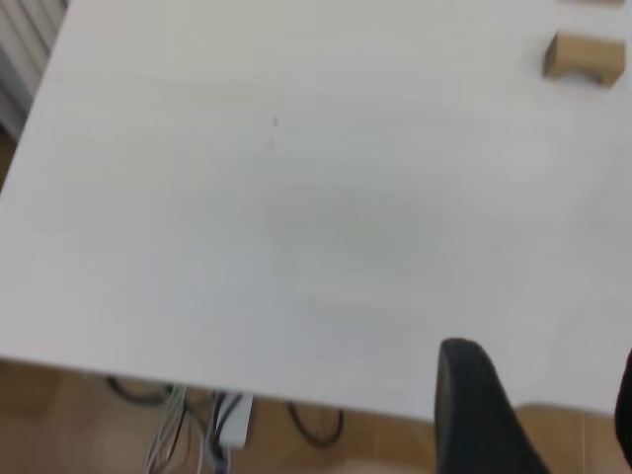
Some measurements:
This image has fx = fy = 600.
Q1. Which is the more distant of the arched block at [584, 55] and the spot at [205, 413]?
A1. spot at [205, 413]

Q2. For the spot at [233, 21] and the spot at [595, 252], how much farther from the camera is the first? Use centimetres. Number only.
A2. 8.3

Q3. The spot at [458, 359] vs the spot at [97, 234]: is the first one nearer the camera? Write 1 for yes and 0 for no.
A3. 1

Q4. Is the spot at [300, 210] less than 100 cm away from where the picture was taken? Write 1 for yes and 0 for no.
A4. 1

Q5. Determine the distance from the arched block at [584, 55] to the spot at [300, 210]. Use centimetres. Number only.
A5. 28.0

Q6. Work out how far the spot at [233, 21] is from the spot at [308, 176]. Use centimetres. Number only.
A6. 18.0

